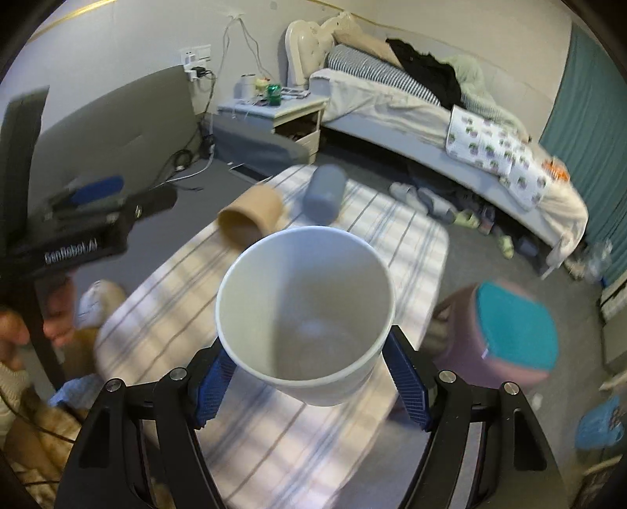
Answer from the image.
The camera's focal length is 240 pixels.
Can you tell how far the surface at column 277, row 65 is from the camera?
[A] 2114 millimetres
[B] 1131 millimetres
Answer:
B
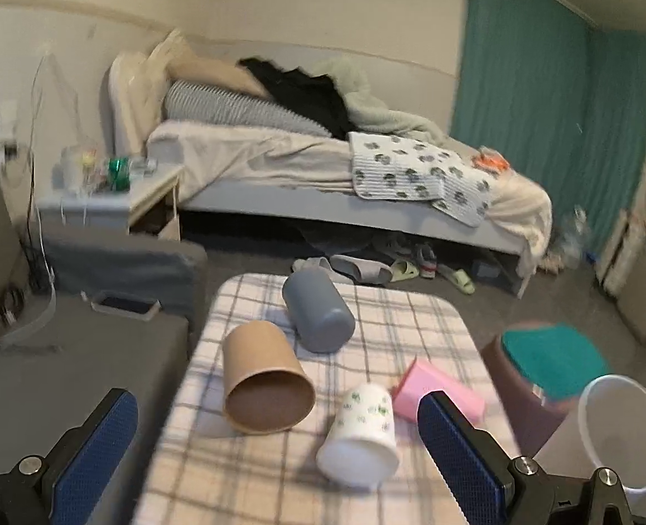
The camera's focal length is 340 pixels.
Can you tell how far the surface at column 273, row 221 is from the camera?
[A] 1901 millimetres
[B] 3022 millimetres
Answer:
A
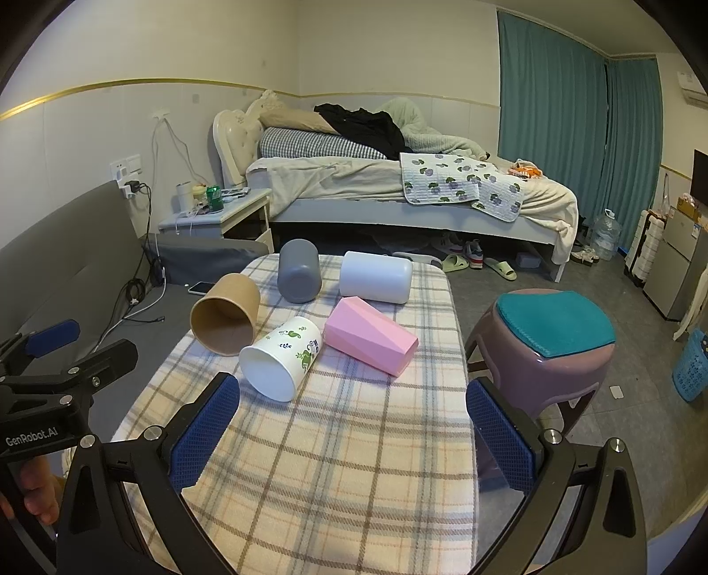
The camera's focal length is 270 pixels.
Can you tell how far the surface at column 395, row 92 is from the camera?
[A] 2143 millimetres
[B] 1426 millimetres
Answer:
A
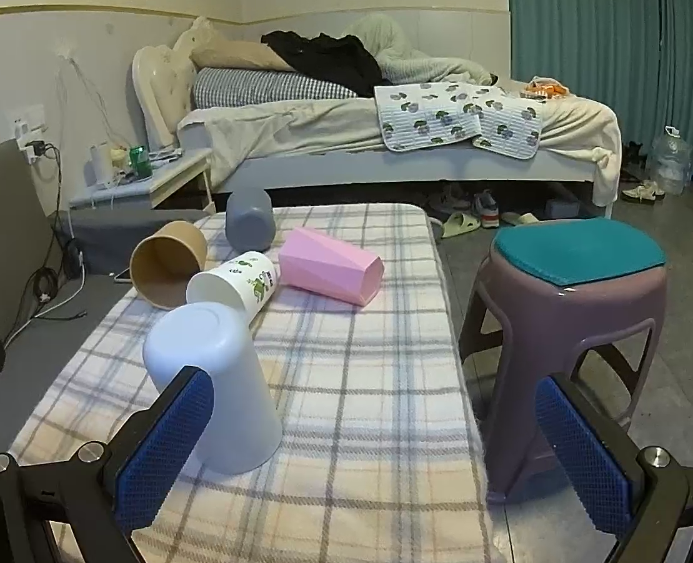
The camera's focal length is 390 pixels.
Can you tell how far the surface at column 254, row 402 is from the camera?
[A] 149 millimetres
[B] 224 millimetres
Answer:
B
